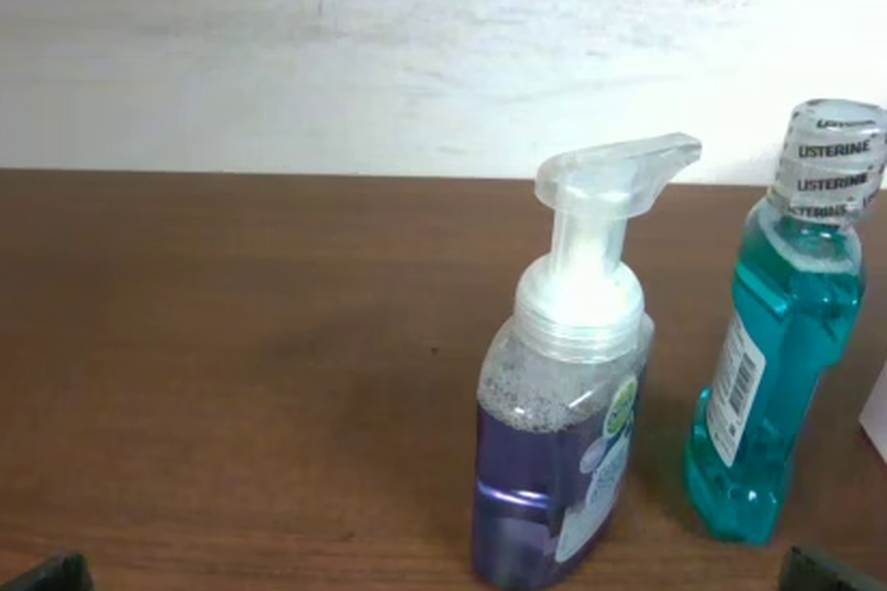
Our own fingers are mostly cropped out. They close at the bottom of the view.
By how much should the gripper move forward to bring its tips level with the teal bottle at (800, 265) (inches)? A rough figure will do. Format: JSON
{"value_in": 6}
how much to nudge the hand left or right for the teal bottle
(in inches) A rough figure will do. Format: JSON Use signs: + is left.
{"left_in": -5}
